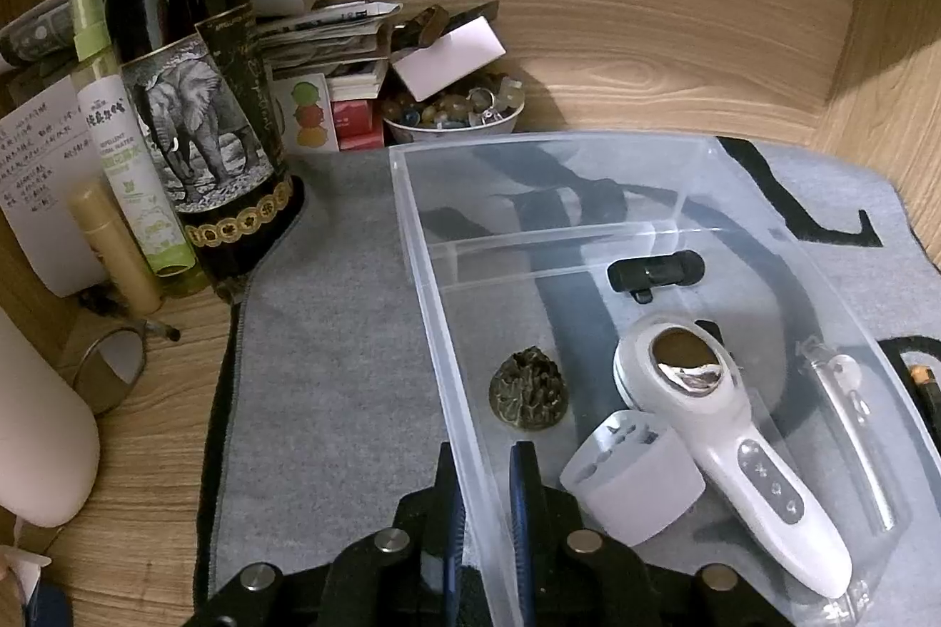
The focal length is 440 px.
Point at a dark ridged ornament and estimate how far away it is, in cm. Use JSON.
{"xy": [530, 389], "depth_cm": 16.8}
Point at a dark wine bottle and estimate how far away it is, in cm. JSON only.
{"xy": [205, 121], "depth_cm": 14.4}
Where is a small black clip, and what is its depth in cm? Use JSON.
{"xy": [655, 274], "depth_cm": 20.8}
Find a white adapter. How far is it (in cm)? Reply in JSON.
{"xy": [640, 485], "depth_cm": 12.7}
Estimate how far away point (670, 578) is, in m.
0.069
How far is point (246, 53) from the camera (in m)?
0.141
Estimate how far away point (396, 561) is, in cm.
7.0
